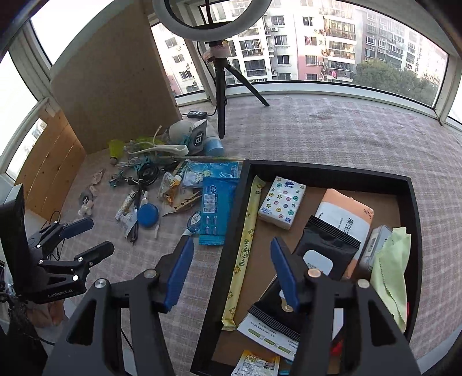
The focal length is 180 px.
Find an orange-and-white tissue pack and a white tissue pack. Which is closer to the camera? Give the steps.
Orange-and-white tissue pack: pixel (346, 214), depth ≈ 20.6 cm
White tissue pack: pixel (282, 202), depth ≈ 26.1 cm
Comparison: 20.6 < 26.1
Closer: orange-and-white tissue pack
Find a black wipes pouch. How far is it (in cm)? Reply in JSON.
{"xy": [326, 246], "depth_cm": 18.9}
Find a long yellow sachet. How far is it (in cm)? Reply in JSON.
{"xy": [244, 254], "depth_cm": 25.2}
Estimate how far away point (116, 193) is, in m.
0.413
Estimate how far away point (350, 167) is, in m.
0.292
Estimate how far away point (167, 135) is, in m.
0.454
